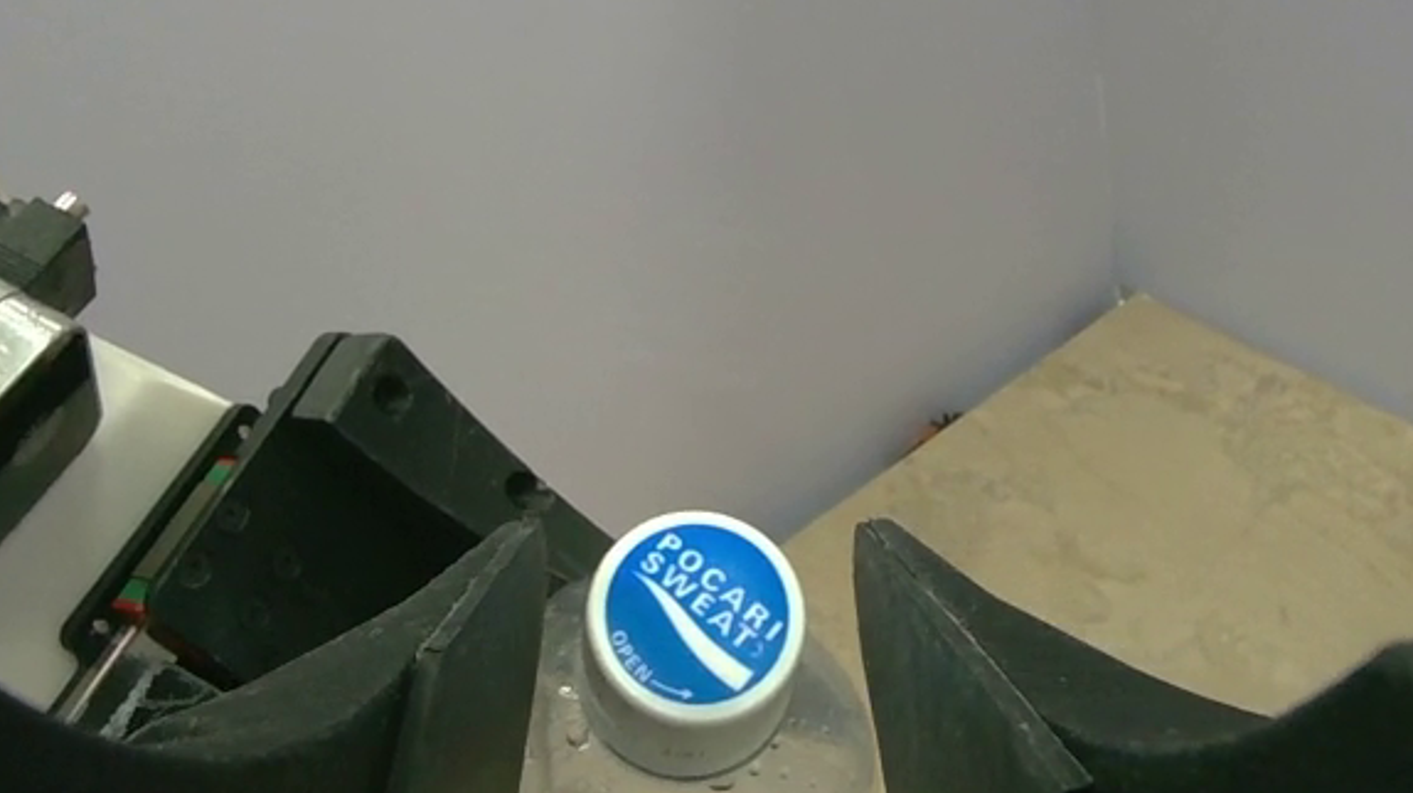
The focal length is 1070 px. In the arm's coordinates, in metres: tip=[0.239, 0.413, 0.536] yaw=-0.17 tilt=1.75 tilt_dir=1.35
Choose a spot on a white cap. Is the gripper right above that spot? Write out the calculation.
White cap: pixel (692, 619)
Going straight down, the gripper lands at: (698, 548)
Gap right in the picture: about -0.001 m
Gap up in the picture: about -0.010 m
Picture right, in the arm's axes = (cos(yaw), sin(yaw)) = (cos(-0.17), sin(-0.17)) = (0.986, -0.169)
Picture up, in the arm's axes = (-sin(yaw), cos(yaw)) = (0.169, 0.986)
Move = gap right * picture right + gap up * picture up = -0.001 * (0.986, -0.169) + (-0.010) * (0.169, 0.986) = (-0.003, -0.010) m
New position = tip + move = (0.239, 0.413) + (-0.003, -0.010) = (0.236, 0.403) m
Length of the move = sqrt((-0.003)^2 + (-0.010)^2) = 0.010 m
Lined up (within 0.02 m)? 0.010 < 0.02, so yes
